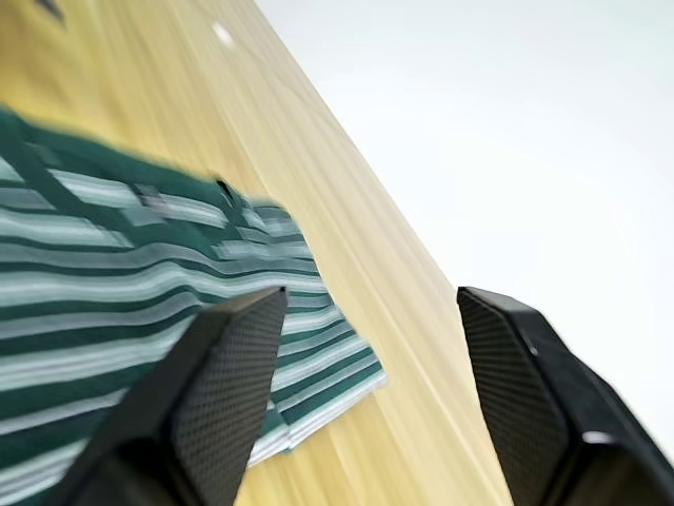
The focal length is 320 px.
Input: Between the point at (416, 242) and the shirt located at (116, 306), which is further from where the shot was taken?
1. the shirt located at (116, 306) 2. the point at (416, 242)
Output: 2
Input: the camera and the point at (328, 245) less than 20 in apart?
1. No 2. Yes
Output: 2
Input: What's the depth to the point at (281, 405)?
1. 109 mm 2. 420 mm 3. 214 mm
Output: 3
